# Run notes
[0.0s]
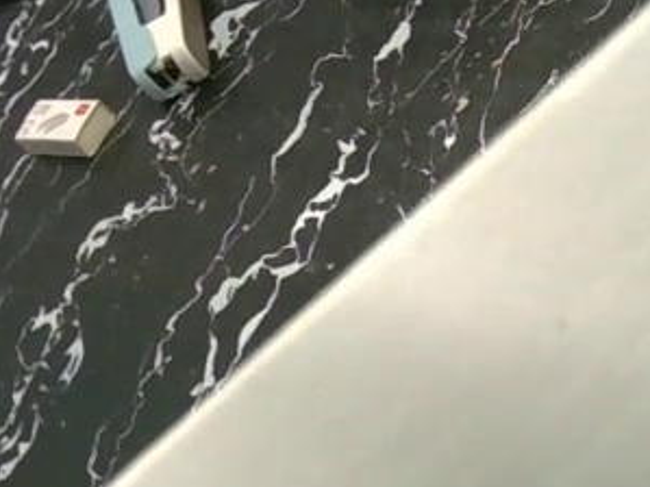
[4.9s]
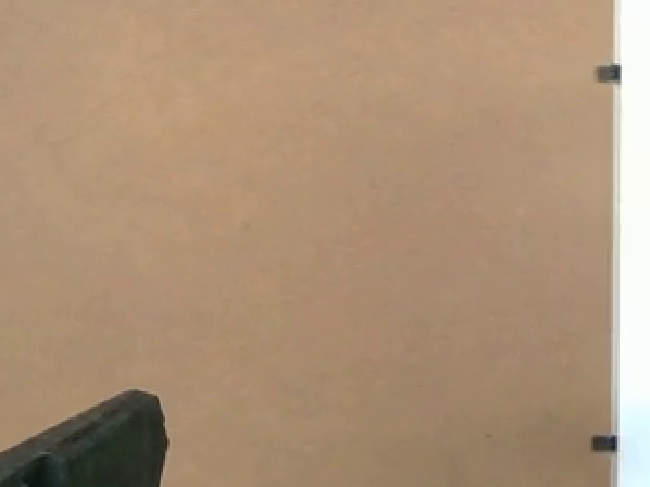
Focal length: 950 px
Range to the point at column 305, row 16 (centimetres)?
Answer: 29.8
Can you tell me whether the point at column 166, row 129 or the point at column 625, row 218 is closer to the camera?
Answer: point at column 625, row 218
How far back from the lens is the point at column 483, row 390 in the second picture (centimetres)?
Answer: 27.1
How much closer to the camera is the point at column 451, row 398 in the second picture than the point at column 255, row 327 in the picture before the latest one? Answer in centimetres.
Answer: 17.2
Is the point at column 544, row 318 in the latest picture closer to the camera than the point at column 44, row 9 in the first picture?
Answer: Yes.
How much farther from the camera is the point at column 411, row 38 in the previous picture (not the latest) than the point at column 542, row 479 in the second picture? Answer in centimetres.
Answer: 23.9
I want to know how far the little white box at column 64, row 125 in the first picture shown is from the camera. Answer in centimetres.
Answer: 58.4
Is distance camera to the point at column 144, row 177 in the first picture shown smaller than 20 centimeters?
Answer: No.
